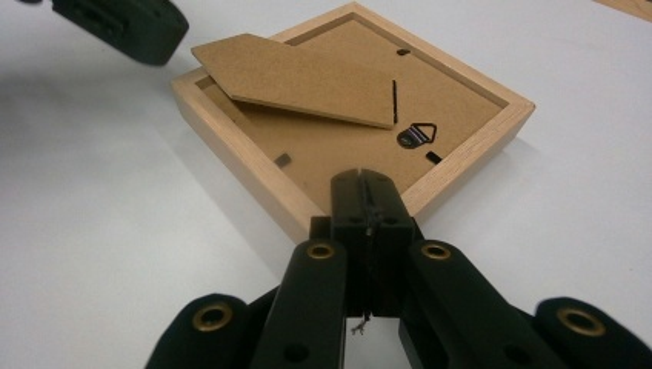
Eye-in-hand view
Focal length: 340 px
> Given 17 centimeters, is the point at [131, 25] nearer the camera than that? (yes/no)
yes
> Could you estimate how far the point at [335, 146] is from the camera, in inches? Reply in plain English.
The point at [335, 146] is at a depth of 5.4 inches.
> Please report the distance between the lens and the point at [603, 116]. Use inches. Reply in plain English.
The range from the camera to the point at [603, 116] is 7.6 inches.
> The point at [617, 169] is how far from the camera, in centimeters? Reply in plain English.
The point at [617, 169] appears at a camera distance of 16.9 centimeters.
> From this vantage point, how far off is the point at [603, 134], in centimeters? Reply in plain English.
The depth of the point at [603, 134] is 18.3 centimeters.
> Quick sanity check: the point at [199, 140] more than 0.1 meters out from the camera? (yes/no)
yes
